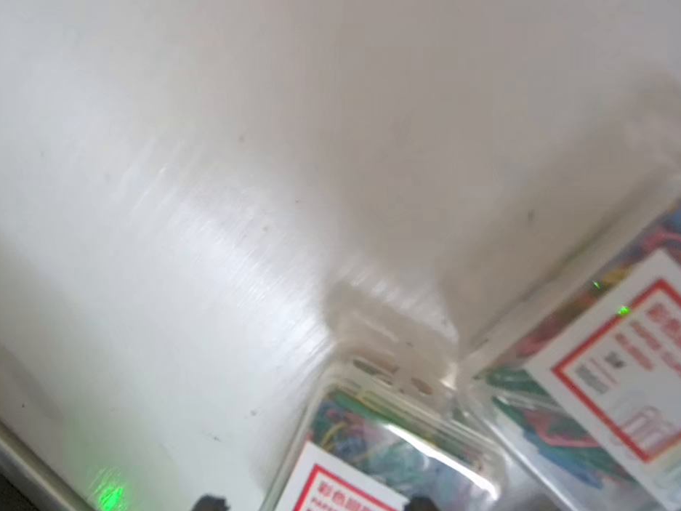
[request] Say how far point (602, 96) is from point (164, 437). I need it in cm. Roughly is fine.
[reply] 16 cm
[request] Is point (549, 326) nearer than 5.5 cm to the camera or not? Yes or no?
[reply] no
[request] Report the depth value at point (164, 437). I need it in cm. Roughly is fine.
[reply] 16 cm
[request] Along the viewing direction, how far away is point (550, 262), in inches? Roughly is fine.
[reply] 5 in
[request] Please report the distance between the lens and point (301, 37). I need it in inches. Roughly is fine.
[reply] 5 in
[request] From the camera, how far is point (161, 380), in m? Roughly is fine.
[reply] 0.16 m
